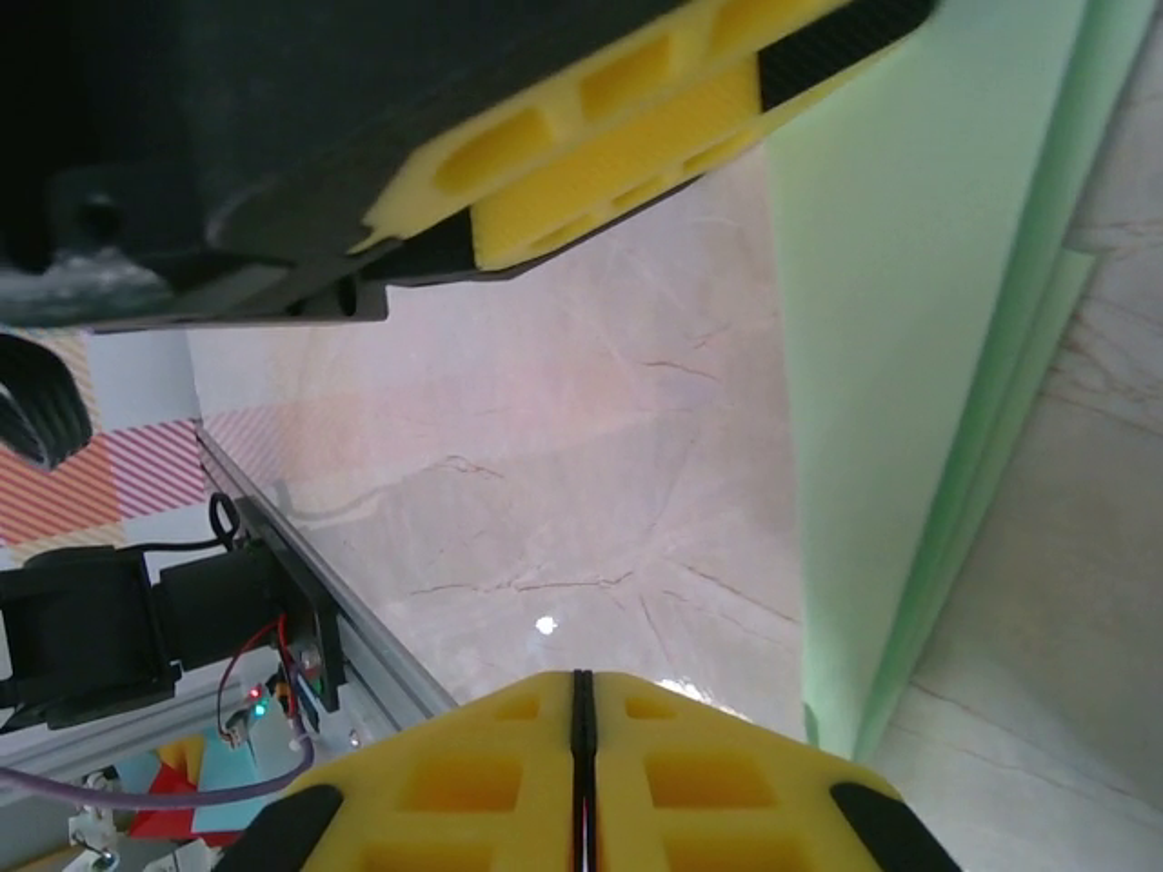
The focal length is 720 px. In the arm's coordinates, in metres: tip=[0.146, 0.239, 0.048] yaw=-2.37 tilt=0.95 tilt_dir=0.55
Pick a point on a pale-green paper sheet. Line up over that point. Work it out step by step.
Pale-green paper sheet: at (931, 182)
Spot straight below the gripper: (792, 608)
Offset right in the picture ≈ 0.015 m
Offset up in the picture ≈ 0.065 m
Picture right, in the arm's axes = (cos(yaw), sin(yaw)) = (cos(-2.37), sin(-2.37)) = (-0.717, -0.697)
Picture up, in the arm's axes = (-sin(yaw), cos(yaw)) = (0.697, -0.717)
Move = offset right · picture right + offset up · picture up = 0.015 · (-0.717, -0.697) + 0.065 · (0.697, -0.717) = (0.035, -0.057) m
Target = tip + move = (0.146, 0.239) + (0.035, -0.057) = (0.181, 0.182) m
Distance to move = √(0.035² + (-0.057)²) = 0.067 m
Lined up before moving (within 0.02 m)? 0.067 ≥ 0.02, so no
